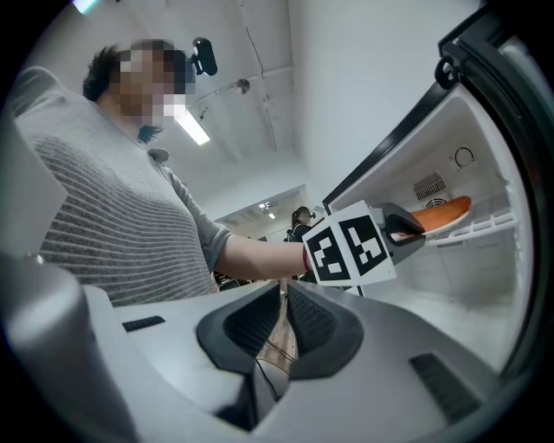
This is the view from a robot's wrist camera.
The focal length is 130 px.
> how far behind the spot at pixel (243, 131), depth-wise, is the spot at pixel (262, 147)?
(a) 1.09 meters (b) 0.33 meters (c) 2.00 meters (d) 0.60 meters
d
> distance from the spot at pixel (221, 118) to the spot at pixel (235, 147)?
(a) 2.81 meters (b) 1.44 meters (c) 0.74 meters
c
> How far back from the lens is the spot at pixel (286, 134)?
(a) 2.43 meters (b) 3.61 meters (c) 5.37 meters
a
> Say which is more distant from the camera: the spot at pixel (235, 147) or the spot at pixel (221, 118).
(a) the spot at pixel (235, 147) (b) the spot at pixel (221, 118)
a
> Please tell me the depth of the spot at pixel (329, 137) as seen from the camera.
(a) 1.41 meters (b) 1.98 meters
a
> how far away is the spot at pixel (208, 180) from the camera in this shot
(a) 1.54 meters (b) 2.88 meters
b
